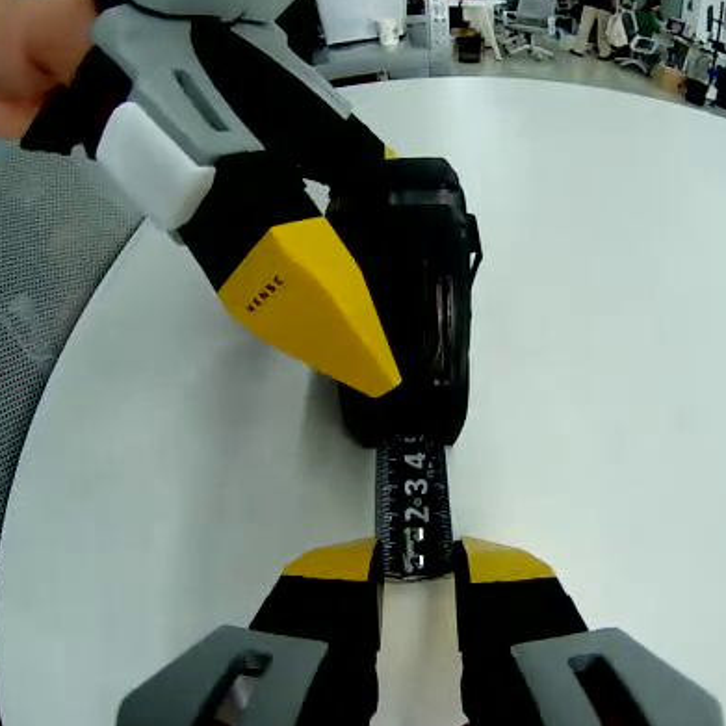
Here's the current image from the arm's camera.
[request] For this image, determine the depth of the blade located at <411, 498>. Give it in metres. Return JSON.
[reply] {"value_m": 0.114}
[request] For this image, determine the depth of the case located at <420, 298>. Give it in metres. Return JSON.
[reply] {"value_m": 0.111}
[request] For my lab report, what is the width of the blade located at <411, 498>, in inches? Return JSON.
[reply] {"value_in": 0.9}
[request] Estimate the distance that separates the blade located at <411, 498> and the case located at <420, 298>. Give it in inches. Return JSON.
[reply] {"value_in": 2.3}
